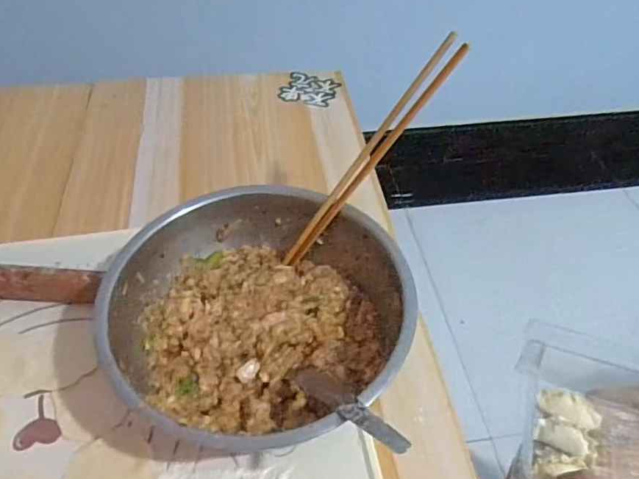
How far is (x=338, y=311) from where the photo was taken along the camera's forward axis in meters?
0.447

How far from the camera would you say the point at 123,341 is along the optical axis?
0.412m

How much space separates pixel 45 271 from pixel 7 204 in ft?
0.496

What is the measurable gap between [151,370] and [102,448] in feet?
0.208

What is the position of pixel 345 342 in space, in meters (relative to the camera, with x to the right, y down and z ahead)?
(0.022, 0.084, 0.435)

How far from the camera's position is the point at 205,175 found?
0.609m

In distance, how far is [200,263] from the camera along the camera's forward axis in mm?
482

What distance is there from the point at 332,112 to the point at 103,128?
0.962 feet

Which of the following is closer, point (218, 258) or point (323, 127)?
point (218, 258)

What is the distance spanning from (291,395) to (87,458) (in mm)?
155

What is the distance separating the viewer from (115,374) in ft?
1.138

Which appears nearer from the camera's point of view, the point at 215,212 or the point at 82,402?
the point at 82,402

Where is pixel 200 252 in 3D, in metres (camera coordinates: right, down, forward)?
(-0.109, 0.012, 0.486)

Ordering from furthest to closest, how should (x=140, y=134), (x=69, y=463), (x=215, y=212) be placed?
(x=140, y=134) > (x=215, y=212) > (x=69, y=463)

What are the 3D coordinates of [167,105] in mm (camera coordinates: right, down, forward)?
(-201, -177, 698)

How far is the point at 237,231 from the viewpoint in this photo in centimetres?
49.3

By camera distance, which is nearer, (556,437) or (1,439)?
(1,439)

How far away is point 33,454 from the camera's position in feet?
1.275

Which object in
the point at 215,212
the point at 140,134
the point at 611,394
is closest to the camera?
the point at 215,212

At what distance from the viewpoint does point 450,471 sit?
391mm

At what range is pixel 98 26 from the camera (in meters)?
1.378

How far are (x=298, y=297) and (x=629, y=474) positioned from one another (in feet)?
1.116

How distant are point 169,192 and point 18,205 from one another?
0.159 meters
